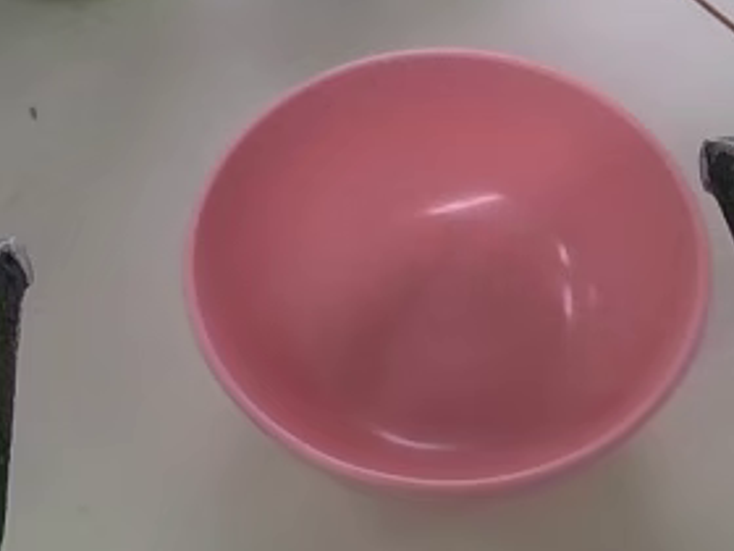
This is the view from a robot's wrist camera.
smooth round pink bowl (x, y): (449, 263)
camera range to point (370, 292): 29.9 centimetres
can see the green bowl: Nope
